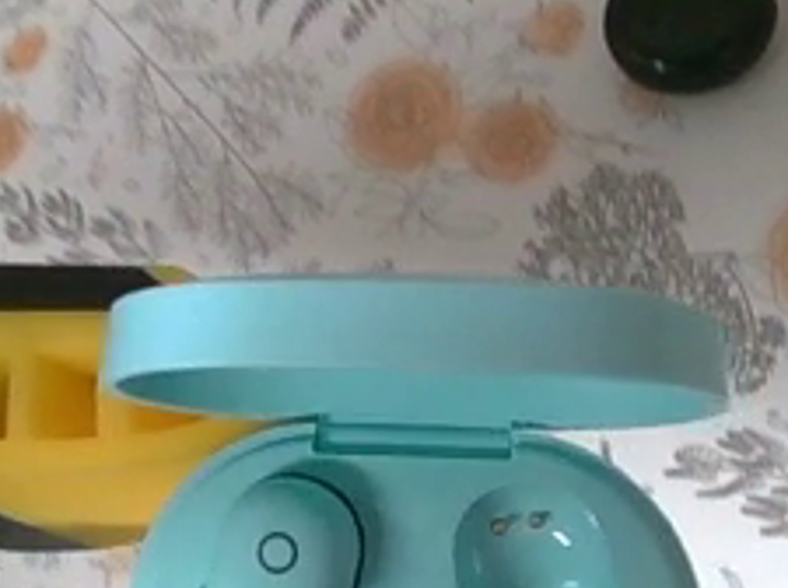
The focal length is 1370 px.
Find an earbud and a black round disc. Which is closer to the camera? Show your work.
Earbud: at (288, 547), depth ≈ 14.0 cm
Black round disc: at (695, 1), depth ≈ 39.6 cm
Compare the depths: 14.0 < 39.6
Closer to the camera: earbud
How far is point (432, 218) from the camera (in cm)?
43.9
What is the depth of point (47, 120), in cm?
53.8
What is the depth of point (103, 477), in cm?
15.9
